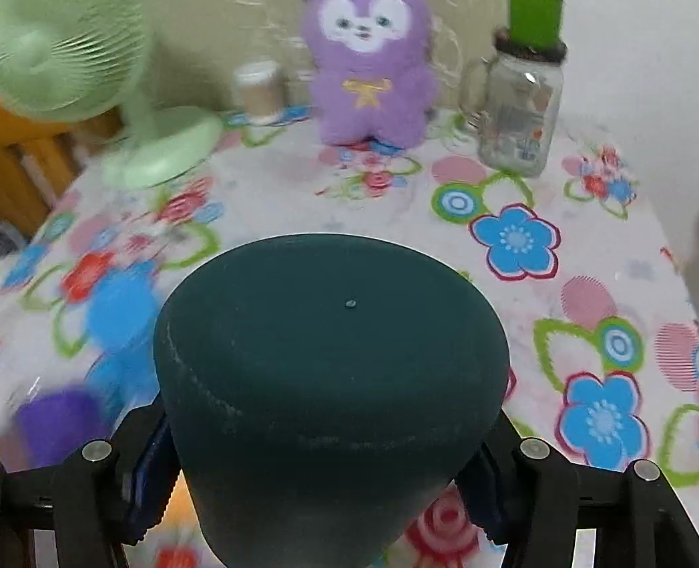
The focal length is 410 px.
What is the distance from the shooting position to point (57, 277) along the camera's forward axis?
1.133ft

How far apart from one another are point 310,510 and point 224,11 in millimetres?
525

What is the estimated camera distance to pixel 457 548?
19.5 centimetres

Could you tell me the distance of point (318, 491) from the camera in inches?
2.54

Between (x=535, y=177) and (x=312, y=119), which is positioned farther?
(x=312, y=119)

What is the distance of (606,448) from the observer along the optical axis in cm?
21.9

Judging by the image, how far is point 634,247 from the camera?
32.0 cm

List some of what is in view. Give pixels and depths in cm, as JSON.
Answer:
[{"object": "dark teal cup", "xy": [329, 406], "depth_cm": 6.2}]

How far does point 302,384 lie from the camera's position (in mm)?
65

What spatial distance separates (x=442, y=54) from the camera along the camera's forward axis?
429mm

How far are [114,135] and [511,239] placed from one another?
55.3cm

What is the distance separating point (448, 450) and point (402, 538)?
0.18 m

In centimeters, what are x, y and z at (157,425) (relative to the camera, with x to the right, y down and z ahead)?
(-4.5, 3.4, 8.6)

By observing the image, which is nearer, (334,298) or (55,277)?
(334,298)

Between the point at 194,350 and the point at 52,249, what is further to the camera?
the point at 52,249

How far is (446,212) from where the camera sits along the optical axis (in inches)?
14.23

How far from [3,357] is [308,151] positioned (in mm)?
389

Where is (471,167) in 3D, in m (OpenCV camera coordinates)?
(0.128, -0.118, 0.401)
